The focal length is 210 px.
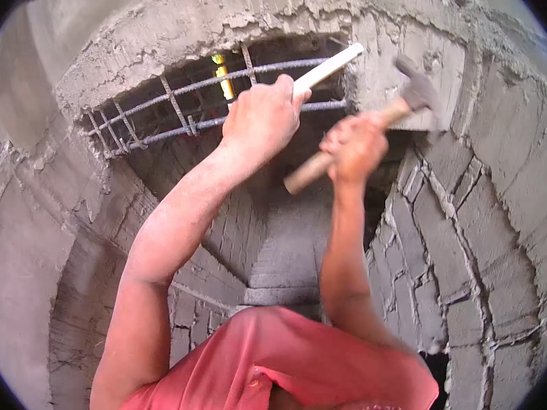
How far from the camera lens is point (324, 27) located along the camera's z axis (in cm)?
25.6

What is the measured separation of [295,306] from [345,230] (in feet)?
5.000

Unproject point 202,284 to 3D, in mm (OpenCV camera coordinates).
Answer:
(-419, 470, 1123)

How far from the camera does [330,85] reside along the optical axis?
487 mm

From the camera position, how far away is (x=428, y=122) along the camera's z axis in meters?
0.387

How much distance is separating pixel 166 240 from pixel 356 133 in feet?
0.963

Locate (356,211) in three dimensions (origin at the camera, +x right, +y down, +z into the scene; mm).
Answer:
(134, 10, 318)

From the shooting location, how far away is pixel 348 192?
306 mm

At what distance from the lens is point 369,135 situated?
25.3 centimetres

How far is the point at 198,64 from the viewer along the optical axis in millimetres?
451

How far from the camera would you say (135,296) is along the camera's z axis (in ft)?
0.641

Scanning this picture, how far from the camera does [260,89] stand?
233mm

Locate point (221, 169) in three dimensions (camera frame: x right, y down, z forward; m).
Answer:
(-0.058, -0.040, 0.229)

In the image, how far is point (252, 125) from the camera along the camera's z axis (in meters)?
0.230

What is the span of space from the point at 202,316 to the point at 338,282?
3.703 ft
